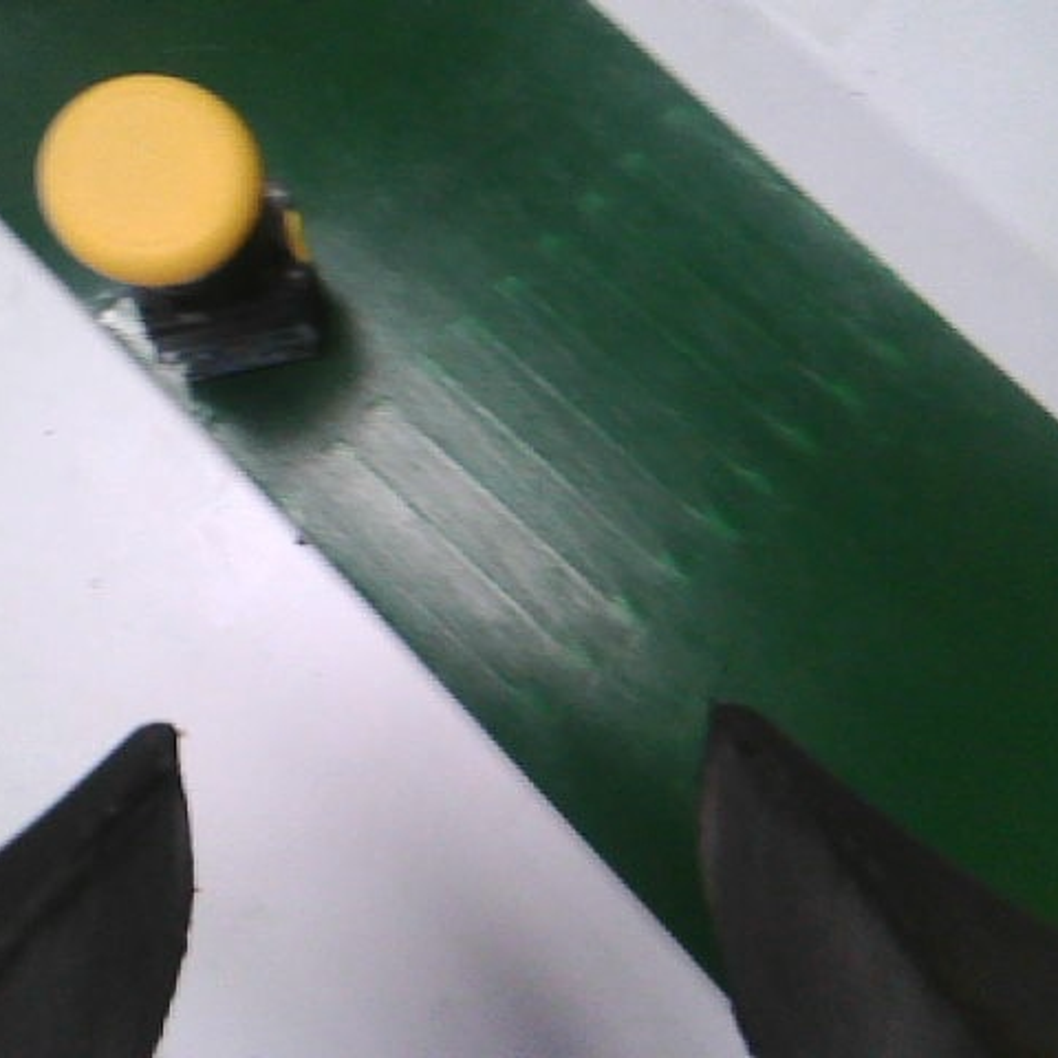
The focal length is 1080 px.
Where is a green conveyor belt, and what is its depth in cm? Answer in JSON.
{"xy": [633, 441], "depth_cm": 25.7}
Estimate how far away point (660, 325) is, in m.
0.261
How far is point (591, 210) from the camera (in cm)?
26.7
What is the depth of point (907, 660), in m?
0.244
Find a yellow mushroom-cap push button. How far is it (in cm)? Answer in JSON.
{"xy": [159, 197], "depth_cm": 15.6}
